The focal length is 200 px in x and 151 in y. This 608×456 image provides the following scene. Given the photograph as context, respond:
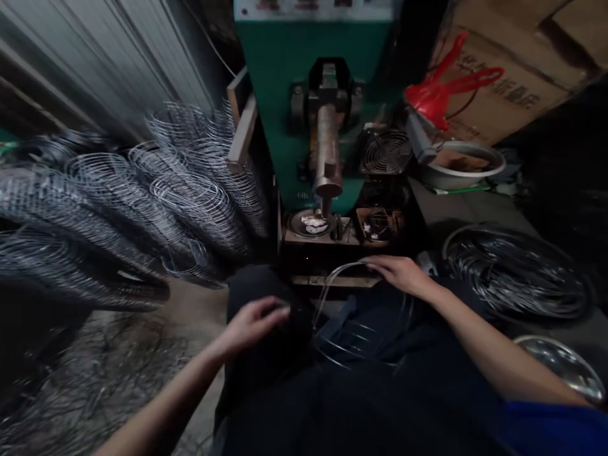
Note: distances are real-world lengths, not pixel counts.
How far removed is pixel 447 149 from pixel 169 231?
1223 mm

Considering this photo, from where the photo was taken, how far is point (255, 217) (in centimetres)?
90.6

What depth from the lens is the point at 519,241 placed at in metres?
0.641

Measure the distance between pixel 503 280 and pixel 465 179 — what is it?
55.6 cm

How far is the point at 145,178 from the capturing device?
24.63 inches

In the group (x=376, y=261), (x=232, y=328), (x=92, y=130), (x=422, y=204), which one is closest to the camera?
(x=232, y=328)

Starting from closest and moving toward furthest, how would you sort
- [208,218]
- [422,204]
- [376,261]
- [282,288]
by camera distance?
[376,261] < [282,288] < [208,218] < [422,204]

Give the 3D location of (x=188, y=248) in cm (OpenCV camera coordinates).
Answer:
(-48.7, 11.5, 84.9)

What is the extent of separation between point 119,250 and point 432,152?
3.628ft

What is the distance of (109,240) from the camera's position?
2.452 ft

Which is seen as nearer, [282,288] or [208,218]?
[282,288]

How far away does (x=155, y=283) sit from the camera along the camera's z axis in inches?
41.81

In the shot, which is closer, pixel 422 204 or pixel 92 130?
pixel 422 204

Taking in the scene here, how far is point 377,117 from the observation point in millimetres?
506

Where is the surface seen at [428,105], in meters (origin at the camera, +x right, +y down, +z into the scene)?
(0.323, -0.419, 0.503)

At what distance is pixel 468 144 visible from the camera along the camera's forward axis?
82.4cm

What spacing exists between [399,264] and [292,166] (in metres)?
0.531

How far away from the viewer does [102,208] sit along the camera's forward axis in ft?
2.075

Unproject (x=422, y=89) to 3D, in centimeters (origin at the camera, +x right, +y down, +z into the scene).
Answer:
(30.0, -46.0, 49.2)

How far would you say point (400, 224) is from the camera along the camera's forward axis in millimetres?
879

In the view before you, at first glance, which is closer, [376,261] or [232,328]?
[232,328]

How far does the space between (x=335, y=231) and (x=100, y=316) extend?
1.235m

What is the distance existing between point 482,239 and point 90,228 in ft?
4.141
